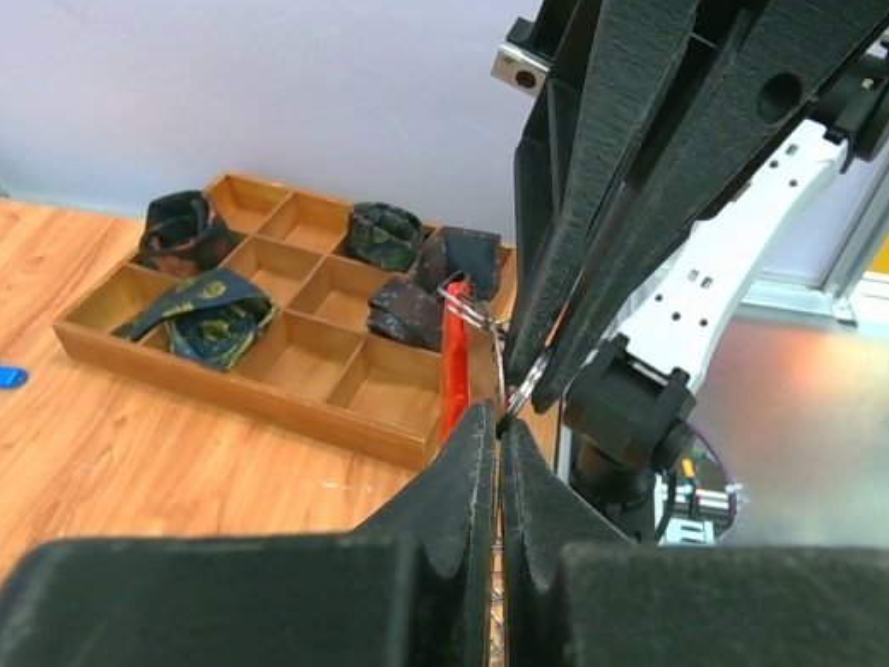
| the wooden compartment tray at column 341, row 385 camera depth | 0.570 m |
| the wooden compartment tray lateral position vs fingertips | left 0.142 m |
